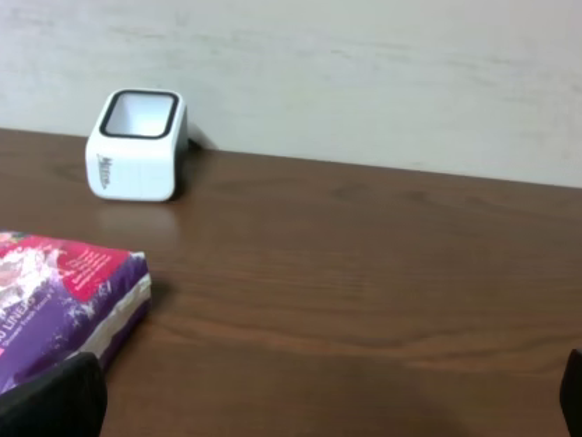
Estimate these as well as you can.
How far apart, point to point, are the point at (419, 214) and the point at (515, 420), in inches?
10.2 in
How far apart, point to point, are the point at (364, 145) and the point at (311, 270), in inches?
9.8 in
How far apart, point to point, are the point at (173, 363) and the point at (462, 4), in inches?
18.4 in
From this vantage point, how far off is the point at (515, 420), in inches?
10.6 in
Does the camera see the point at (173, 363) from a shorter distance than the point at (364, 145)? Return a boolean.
True
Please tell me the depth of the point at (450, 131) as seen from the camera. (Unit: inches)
22.2 in
